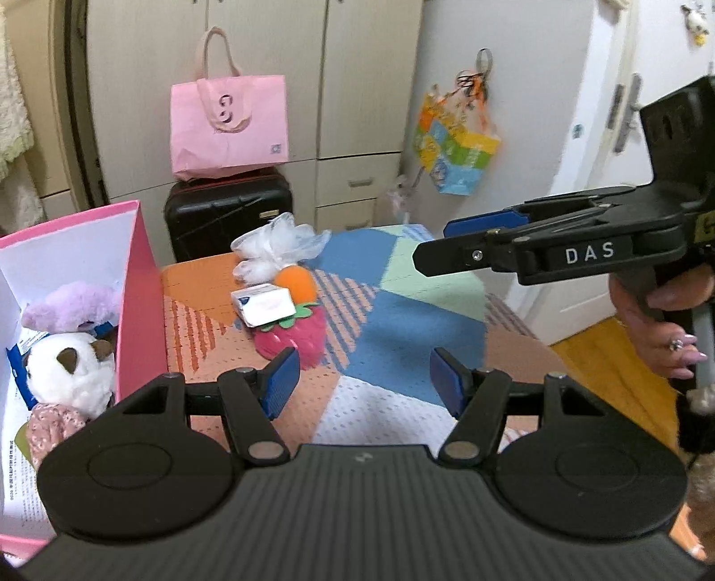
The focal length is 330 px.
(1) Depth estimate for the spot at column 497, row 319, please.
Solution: Looks like 353 mm.
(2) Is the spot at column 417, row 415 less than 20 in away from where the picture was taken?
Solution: Yes.
